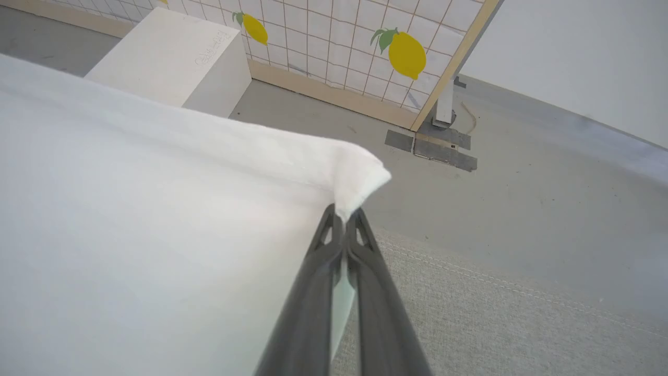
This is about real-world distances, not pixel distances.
Distance of the point at (512,223) relative to the point at (416,144)? Round it. Say it as you would aloud.
=> Thirty centimetres
If I'm looking through this camera, how far away is the point at (512,223)? Round it. Say it as you would aloud.
=> Sixty centimetres
How far does the point at (388,207) lie from the point of view of this shot? Round it. Say it as you would aloud.
=> Fifty-nine centimetres
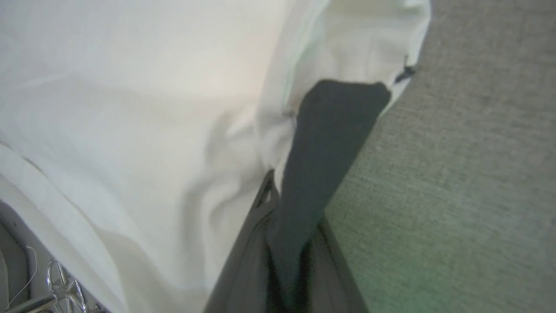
Distance of the point at (136,86) relative to the point at (145,63)? Round it. Say it as you would aloud.
=> Two centimetres
If I'm looking through this camera, how far away is the point at (136,86)? Round it. Say it as you would aloud.
=> Eighteen centimetres
How far does the point at (145,63) lie from the point of view of this shot? Round it. Say it as you would aloud.
=> Eighteen centimetres
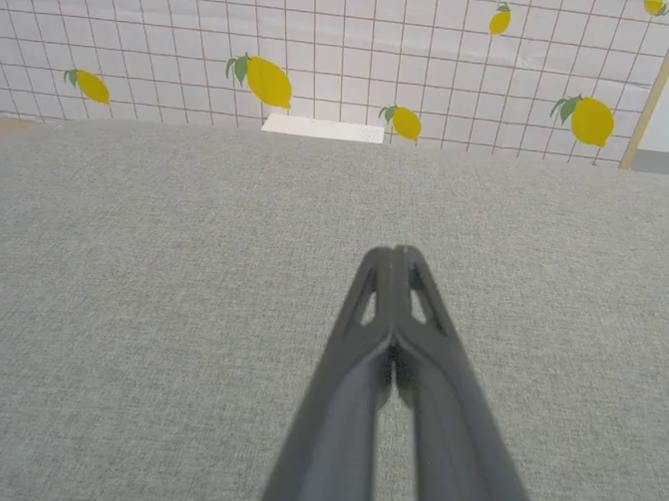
Distance of the point at (499,182) relative to the point at (269,286)? Round it. Say it as you would aloud.
=> Twenty centimetres
If I'm looking through this camera, how far away is the point at (138,242)? Round it. Say it as you would aloud.
=> Twenty-nine centimetres
How far does the point at (412,37) lie from the point of view of this shot? Round it. Say it as you would aloud.
=> Eighty-one centimetres
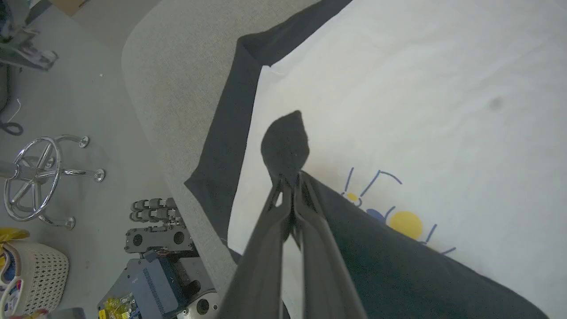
Distance of the point at (57,226) relative to the point at (67,118)? Round it. Say it as you would aloud.
=> Fifty centimetres
If I'm looking through this camera, how far away is the point at (423,110)? Round it. Say it as you would aloud.
=> Seventeen centimetres
How far does the point at (111,73) lie from the point of view of this shot? Round it. Say it as you would aloud.
=> Ninety-nine centimetres
